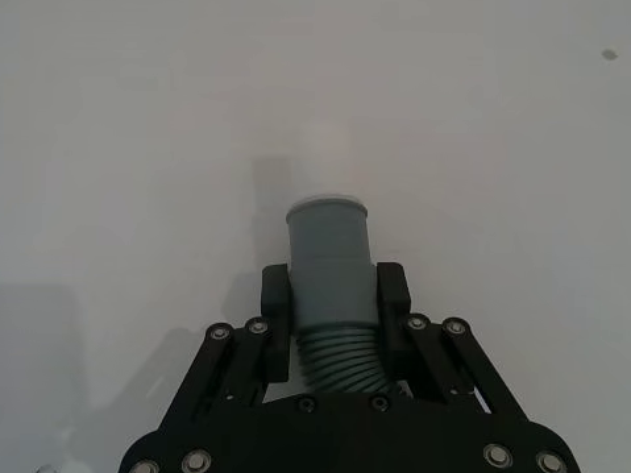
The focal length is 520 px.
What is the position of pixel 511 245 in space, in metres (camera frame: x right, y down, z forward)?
(0.067, 0.003, 0.177)

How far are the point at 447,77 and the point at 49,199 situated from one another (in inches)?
6.66

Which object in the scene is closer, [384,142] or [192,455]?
[192,455]

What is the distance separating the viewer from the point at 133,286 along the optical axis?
18.2 centimetres

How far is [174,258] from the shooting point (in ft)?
0.61

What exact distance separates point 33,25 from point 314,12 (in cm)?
13.8

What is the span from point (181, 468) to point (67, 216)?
13.0 centimetres

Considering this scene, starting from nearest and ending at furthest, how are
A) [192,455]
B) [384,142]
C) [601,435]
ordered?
1. [192,455]
2. [601,435]
3. [384,142]

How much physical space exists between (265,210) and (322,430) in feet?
0.36

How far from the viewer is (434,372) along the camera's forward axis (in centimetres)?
13.1

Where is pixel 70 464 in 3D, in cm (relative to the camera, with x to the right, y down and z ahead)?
(-7.3, 6.8, 15.4)

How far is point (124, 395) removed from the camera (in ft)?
0.54

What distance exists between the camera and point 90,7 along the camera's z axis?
252 millimetres

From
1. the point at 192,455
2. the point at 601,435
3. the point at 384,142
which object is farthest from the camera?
the point at 384,142

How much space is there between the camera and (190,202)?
19.9cm

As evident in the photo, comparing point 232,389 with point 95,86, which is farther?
point 95,86

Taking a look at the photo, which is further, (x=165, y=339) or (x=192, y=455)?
(x=165, y=339)

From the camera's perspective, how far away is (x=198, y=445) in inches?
4.08

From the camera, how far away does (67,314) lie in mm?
178

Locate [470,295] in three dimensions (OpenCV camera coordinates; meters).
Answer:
(0.051, 0.019, 0.171)

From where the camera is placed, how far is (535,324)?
6.45 inches

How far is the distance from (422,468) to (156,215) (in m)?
0.14

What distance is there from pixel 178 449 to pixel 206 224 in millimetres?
103
